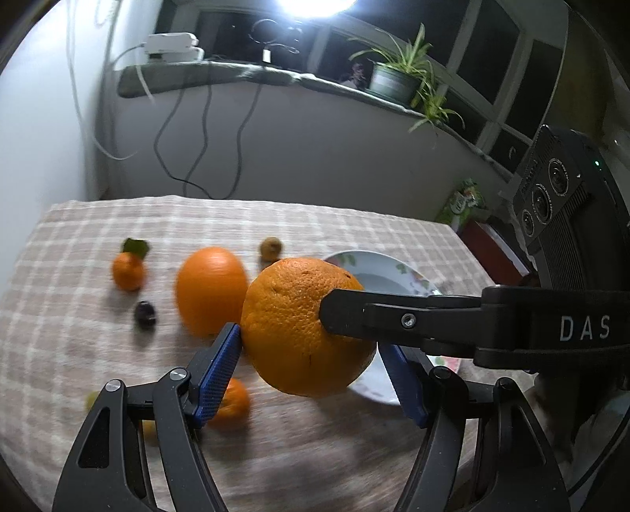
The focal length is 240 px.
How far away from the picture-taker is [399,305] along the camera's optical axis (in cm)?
8.0

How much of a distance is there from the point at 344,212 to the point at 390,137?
38.8cm

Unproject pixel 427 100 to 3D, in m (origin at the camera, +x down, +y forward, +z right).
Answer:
(-0.405, 0.454, 0.293)

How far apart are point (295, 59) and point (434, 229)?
45.59 inches

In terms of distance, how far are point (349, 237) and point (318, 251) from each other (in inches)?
2.59

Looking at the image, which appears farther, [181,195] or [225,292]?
[181,195]

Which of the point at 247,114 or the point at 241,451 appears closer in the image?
the point at 241,451

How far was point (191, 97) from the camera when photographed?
38.9 cm

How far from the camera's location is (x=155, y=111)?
0.38m

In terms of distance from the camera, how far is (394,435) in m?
0.16

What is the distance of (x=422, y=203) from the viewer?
2.782ft

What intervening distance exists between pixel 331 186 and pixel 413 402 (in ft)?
2.23

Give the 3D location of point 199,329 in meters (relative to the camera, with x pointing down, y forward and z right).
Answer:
(0.049, 0.160, -0.082)

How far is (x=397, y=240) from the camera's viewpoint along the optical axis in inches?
15.19

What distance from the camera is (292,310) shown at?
104 mm

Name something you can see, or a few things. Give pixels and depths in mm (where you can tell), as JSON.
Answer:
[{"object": "cloth", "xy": [79, 323]}, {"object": "plate", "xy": [388, 276], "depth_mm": 279}]

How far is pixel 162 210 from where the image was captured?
280mm

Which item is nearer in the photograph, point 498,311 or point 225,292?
point 498,311
